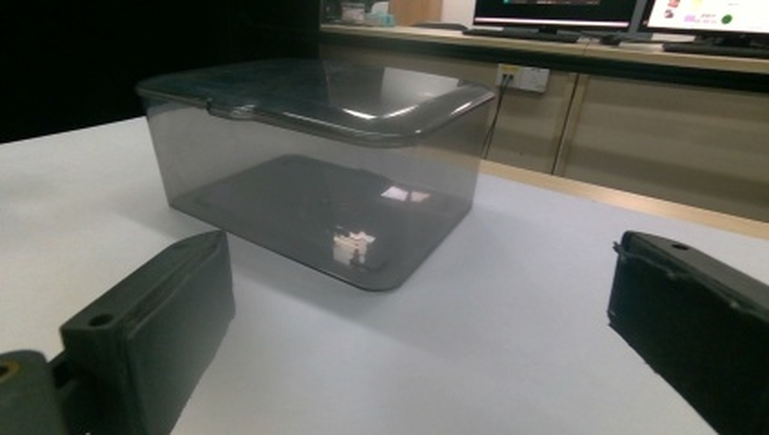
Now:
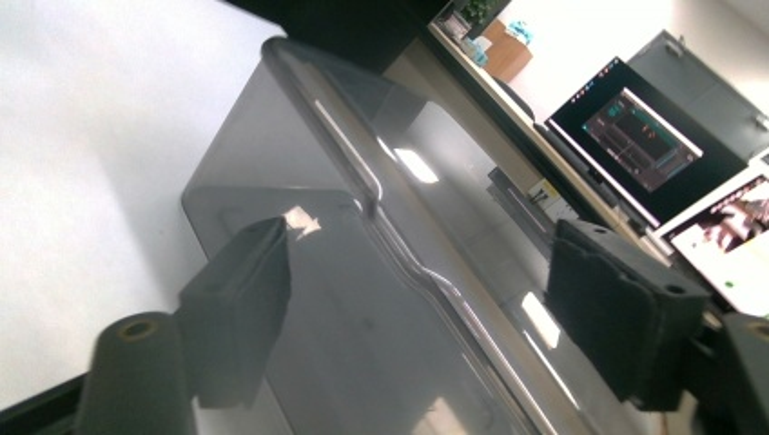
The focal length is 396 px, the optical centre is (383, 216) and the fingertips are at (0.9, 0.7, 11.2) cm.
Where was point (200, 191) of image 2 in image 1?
[179, 197]
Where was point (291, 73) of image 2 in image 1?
[149, 94]
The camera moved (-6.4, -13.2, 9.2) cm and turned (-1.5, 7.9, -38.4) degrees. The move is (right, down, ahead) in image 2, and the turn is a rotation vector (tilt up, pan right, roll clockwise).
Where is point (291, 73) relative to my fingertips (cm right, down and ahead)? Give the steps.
In image 1: (149, 94)
Lens distortion: small
With the camera's turn undone = (149, 94) rotated by (1.5, -7.9, 38.4) degrees = (216, -76)
Disparity in y = -76 - 73 = -149 px
Pixels from centre = -76 - 216 = -292 px
Depth = (focal length * move down - pixels from centre * move ahead) / disparity = (396 * (-13.2) - (-292) * 9.2) / (-149) = (-5227.2 - (-2686.4)) / (-149) = -2540.8 / (-149) = 17.1 cm
Right of the camera = (x - centre x) * depth / focal length = (291 - 383) * 17.1 / 396 = -4.0 cm
Down from the camera = (y - centre y) * depth / focal length = (73 - 216) * 17.1 / 396 = -6.2 cm
From the fingertips = (right, down, depth) - fingertips = (-4.0, -6.2, 17.1) - (0.9, 0.7, 11.2) = (-4.9, -6.9, 5.9) cm
Between the fingers? no
